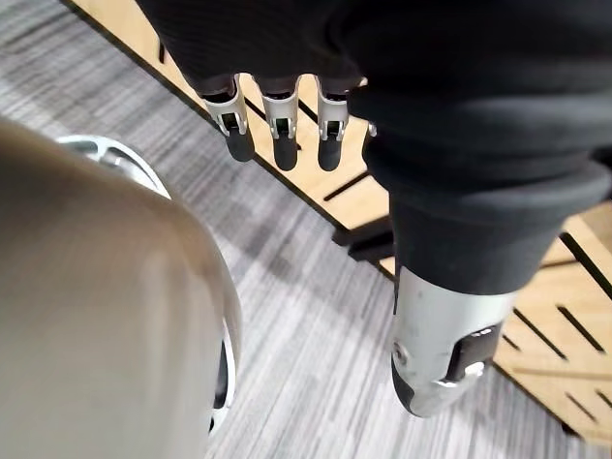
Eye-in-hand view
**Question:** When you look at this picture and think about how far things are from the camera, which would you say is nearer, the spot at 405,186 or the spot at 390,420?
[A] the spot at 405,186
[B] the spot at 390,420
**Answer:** [A] the spot at 405,186

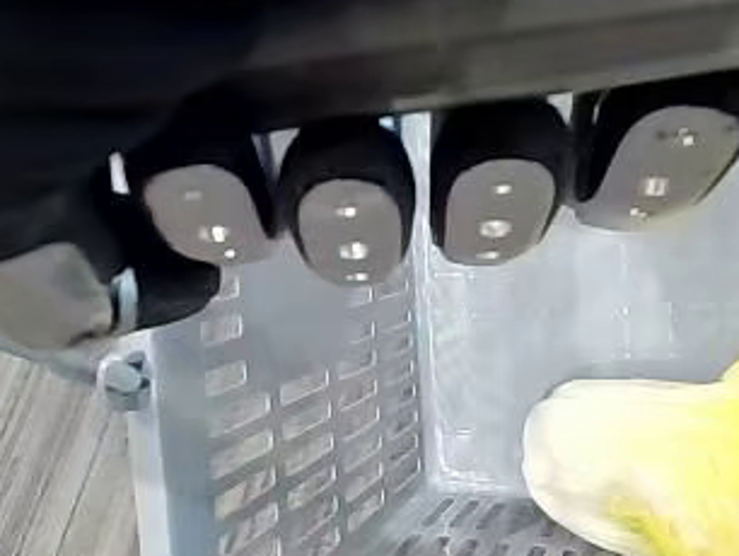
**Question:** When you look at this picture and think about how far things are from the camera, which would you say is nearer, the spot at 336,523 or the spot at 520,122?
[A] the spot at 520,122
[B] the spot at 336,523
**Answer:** [A] the spot at 520,122

